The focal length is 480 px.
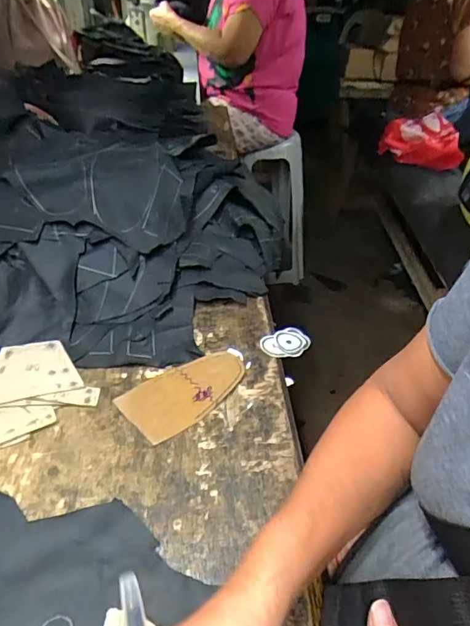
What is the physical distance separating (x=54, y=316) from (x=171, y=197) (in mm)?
234

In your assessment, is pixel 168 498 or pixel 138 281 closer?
pixel 168 498

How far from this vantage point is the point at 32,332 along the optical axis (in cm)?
55.6

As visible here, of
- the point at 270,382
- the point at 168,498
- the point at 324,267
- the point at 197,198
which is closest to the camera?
the point at 168,498

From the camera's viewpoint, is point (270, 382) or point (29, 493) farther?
point (270, 382)

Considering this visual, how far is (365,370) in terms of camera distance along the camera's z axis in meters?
1.711

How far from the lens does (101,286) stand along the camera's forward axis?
611 mm

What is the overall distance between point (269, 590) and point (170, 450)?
0.711 feet

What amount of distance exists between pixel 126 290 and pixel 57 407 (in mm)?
176

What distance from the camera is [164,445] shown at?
0.458 meters

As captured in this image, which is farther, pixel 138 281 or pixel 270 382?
pixel 138 281

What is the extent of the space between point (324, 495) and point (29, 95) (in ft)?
2.875

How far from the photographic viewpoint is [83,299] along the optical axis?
23.80 inches

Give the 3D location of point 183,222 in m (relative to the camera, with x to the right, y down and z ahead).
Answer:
(-0.072, -0.126, 0.694)

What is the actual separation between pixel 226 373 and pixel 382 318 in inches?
59.76

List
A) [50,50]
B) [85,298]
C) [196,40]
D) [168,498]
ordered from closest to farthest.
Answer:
[168,498] → [85,298] → [50,50] → [196,40]

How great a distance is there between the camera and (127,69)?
119.3 cm

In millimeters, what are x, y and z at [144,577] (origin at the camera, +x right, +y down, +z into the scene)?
(-68, 202, 353)

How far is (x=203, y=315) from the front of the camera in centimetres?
62.2

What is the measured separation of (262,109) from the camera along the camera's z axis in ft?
5.306

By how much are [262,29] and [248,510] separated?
147.8 cm

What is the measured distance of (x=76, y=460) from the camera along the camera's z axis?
1.459ft

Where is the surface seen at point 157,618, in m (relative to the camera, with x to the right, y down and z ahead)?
(-0.056, 0.218, 0.328)
